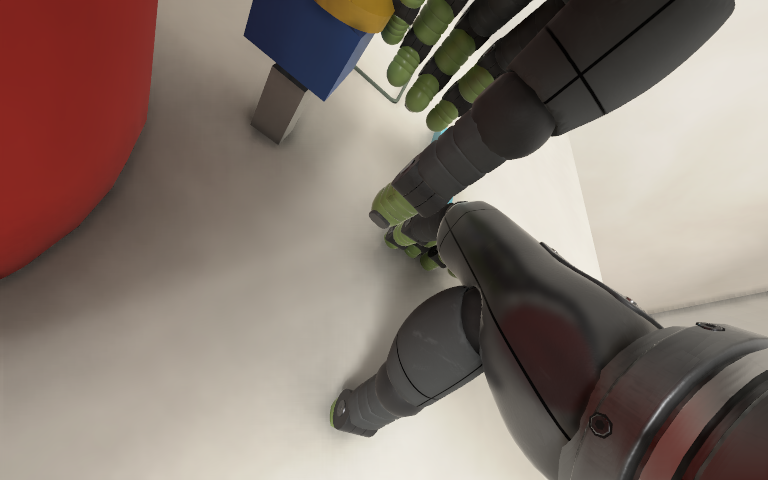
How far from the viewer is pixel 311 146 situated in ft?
0.697

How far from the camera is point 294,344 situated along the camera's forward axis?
15.0cm

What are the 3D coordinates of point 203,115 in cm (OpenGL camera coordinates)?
(-10.4, 7.1, -17.4)

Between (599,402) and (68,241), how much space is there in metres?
0.177

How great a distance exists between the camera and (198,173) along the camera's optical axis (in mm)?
158

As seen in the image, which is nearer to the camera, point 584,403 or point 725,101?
point 584,403

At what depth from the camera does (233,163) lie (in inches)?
6.77

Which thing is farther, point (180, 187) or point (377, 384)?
point (180, 187)

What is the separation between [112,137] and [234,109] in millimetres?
102

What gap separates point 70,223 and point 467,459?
0.735 ft

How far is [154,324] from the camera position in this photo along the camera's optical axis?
122 millimetres

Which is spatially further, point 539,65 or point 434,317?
point 434,317

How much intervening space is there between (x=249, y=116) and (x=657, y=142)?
105.9 cm

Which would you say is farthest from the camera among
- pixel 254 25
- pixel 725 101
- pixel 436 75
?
pixel 725 101

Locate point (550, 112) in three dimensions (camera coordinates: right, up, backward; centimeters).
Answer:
(4.0, 3.1, -7.3)

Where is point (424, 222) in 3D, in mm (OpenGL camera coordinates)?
(22, 9, -163)

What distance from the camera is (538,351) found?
70 millimetres

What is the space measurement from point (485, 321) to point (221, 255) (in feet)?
0.412

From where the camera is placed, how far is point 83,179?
3.70 inches

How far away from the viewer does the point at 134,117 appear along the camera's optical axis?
0.109m

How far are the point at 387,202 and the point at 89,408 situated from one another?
12.4 centimetres

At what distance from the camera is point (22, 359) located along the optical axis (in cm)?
9.9

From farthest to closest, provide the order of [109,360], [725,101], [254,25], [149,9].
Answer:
1. [725,101]
2. [254,25]
3. [109,360]
4. [149,9]
